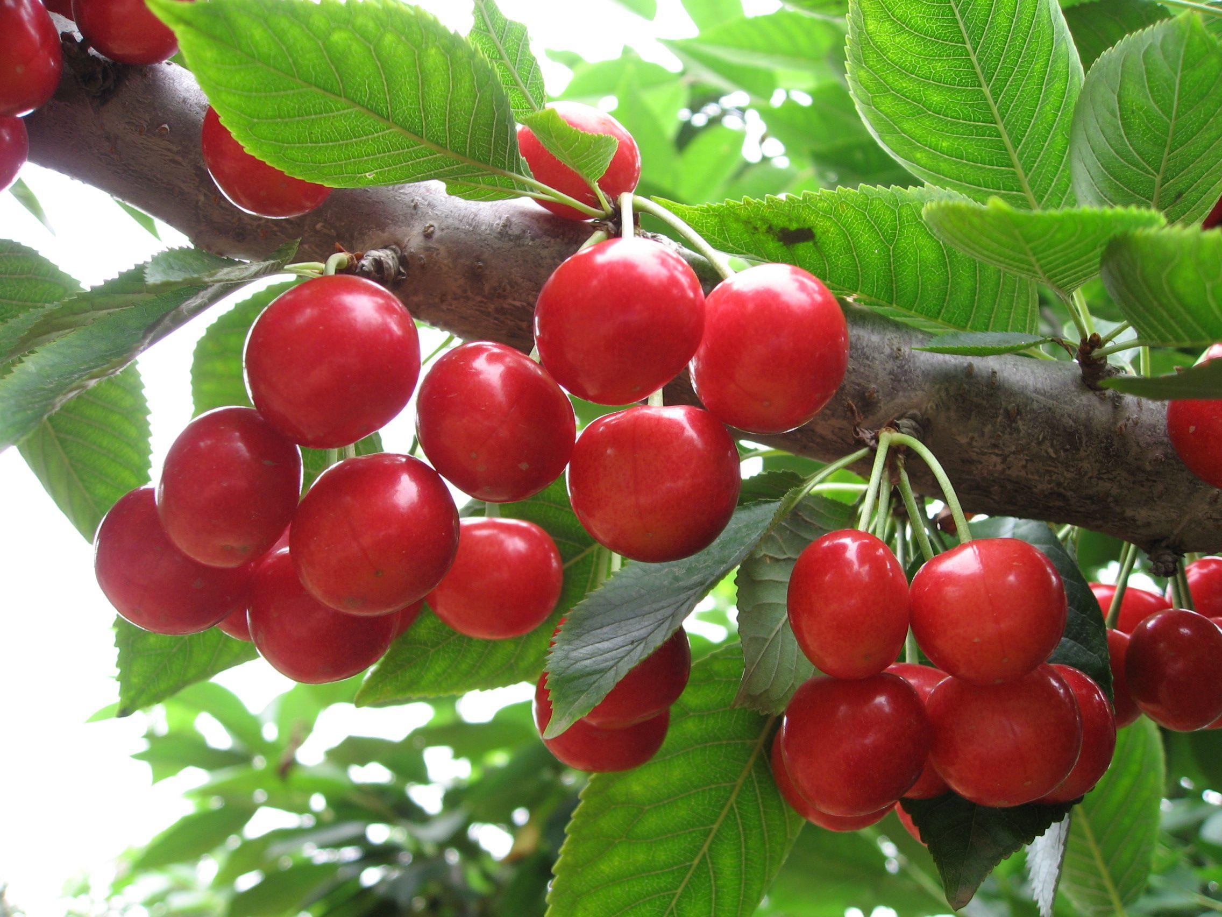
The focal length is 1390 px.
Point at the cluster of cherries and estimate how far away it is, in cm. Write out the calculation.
Pixel: (946, 703)
Edge pixels: (804, 684), (1107, 700)
Apparent size = sqrt((1107 - 804)^2 + (700 - 684)^2) = 303 px
True size: about 4.3 cm
Depth = focal length * true size / apparent size = 1390 * 4.3 / 303 = 19.7 cm
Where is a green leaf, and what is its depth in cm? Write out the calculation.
Pixel: (874, 257)
Edge pixels: (661, 202), (1035, 308)
Apparent size = sqrt((1035 - 661)^2 + (308 - 202)^2) = 389 px
True size: about 6.2 cm
Depth = focal length * true size / apparent size = 1390 * 6.2 / 389 = 22.2 cm
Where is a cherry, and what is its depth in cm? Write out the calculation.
Pixel: (333, 361)
Edge pixels: (259, 412), (406, 309)
Apparent size = sqrt((406 - 259)^2 + (412 - 309)^2) = 179 px
True size: about 2.4 cm
Depth = focal length * true size / apparent size = 1390 * 2.4 / 179 = 18.6 cm
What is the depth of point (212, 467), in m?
0.20
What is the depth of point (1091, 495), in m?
0.23
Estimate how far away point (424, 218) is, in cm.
23.0
